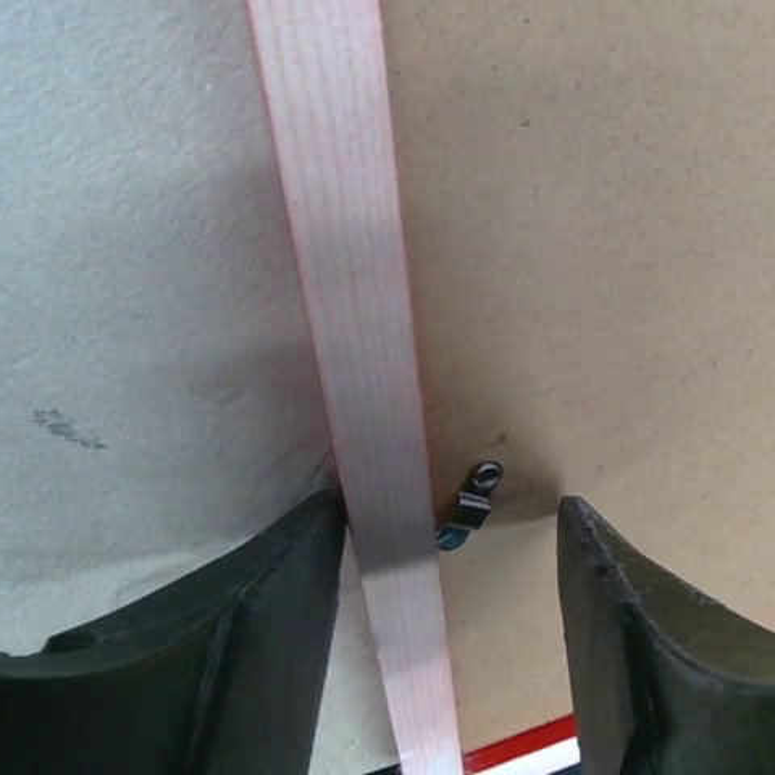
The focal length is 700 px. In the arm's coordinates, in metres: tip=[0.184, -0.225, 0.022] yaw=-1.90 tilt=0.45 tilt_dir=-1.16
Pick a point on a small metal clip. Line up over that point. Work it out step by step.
Small metal clip: pixel (470, 509)
Going straight down, the gripper lands at: (439, 483)
Gap right in the picture ~ 0.006 m
Gap up in the picture ~ -0.008 m
Picture right, in the arm's axes = (cos(yaw), sin(yaw)) = (cos(-1.90), sin(-1.90)) = (-0.323, -0.946)
Picture up, in the arm's axes = (-sin(yaw), cos(yaw)) = (0.946, -0.323)
Move = gap right * picture right + gap up * picture up = 0.006 * (-0.323, -0.946) + (-0.008) * (0.946, -0.323) = (-0.010, -0.003) m
Target = tip + move = (0.184, -0.225) + (-0.010, -0.003) = (0.174, -0.228) m
Distance to move = sqrt((-0.010)**2 + (-0.003)**2) = 0.010 m
Already lined up (within 0.02 m)? 0.010 < 0.02, so yes
